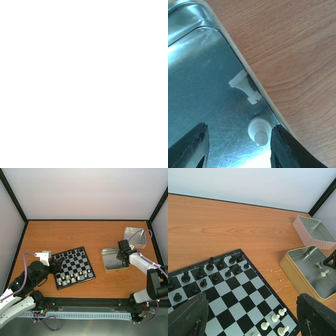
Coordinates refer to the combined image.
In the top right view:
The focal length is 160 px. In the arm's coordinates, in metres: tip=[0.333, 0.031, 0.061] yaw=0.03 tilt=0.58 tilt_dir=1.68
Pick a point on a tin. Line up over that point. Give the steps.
Tin: pixel (168, 80)
Where the gripper would land: (244, 118)
Offset right in the image ≈ -0.070 m
Offset up in the image ≈ 0.034 m
Image right, in the arm's axes = (cos(yaw), sin(yaw)) = (cos(0.03), sin(0.03)) = (1.000, 0.030)
Image up, in the arm's axes = (-sin(yaw), cos(yaw)) = (-0.030, 1.000)
Move = offset right × image right + offset up × image up = -0.070 × (1.000, 0.030) + 0.034 × (-0.030, 1.000) = (-0.071, 0.032) m
New position = tip + move = (0.333, 0.031) + (-0.071, 0.032) = (0.262, 0.063) m
Distance to move = √((-0.071)² + 0.032²) = 0.078 m
Already lined up (within 0.02 m)? 0.078 ≥ 0.02, so no
